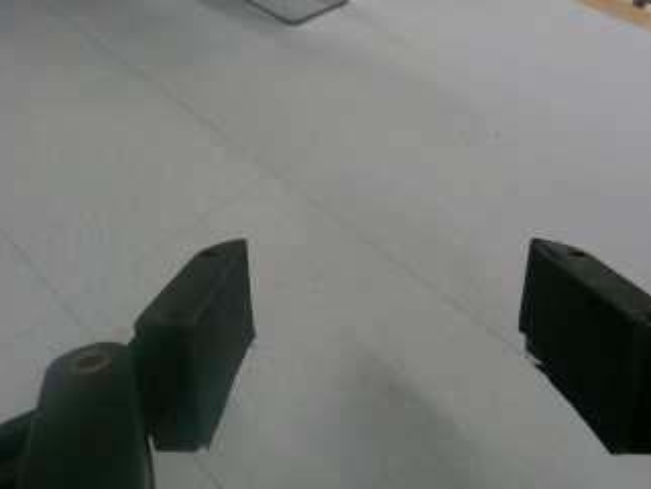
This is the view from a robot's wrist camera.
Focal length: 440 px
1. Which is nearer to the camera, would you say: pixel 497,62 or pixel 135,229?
Pixel 135,229
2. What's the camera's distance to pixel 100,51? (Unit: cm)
23.4 centimetres
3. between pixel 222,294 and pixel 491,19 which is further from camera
Pixel 491,19
